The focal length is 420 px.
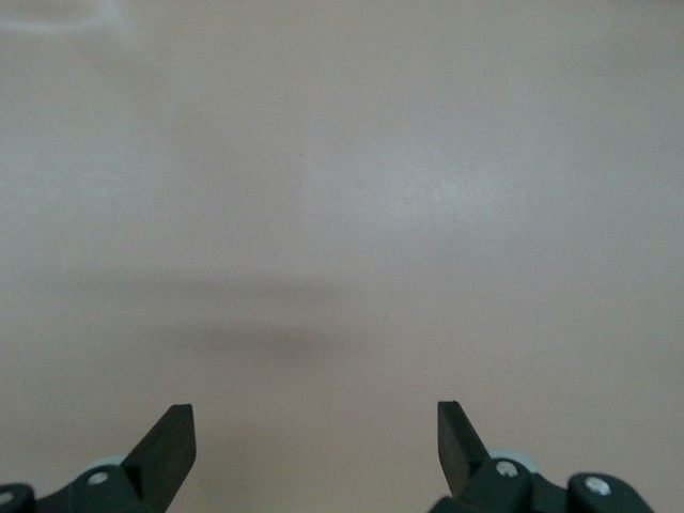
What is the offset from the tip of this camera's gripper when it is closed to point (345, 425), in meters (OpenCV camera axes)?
(0.012, 0.193, 0.456)

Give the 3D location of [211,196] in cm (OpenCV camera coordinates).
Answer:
(-19.5, -9.1, 60.2)

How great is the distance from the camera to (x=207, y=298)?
613 millimetres

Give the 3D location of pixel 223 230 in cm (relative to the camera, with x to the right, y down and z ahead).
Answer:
(-17.7, -4.1, 60.5)

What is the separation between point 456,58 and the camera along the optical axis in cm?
57.8

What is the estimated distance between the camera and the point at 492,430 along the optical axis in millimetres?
617

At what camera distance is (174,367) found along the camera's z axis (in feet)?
2.034

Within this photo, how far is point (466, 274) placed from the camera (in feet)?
1.970

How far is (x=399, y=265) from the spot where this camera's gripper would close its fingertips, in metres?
0.451

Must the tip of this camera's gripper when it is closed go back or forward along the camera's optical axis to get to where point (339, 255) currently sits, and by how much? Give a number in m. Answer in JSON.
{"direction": "forward", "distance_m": 0.440}

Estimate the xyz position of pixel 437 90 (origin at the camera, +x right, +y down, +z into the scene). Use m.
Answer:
(0.131, -0.238, 0.583)

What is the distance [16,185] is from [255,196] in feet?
1.178

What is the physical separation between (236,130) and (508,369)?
52.8cm

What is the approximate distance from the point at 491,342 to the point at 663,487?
0.339 metres

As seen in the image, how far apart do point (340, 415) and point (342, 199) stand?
322 mm

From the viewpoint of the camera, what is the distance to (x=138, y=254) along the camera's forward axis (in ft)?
2.003

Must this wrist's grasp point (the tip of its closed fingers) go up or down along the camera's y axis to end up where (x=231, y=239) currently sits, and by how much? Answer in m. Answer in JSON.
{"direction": "up", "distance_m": 0.086}

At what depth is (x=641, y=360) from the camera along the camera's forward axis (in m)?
0.601

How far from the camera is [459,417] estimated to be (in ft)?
0.442

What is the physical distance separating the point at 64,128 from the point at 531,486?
72.0 centimetres

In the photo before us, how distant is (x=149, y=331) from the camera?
2.025 ft

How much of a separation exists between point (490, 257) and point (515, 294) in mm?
67
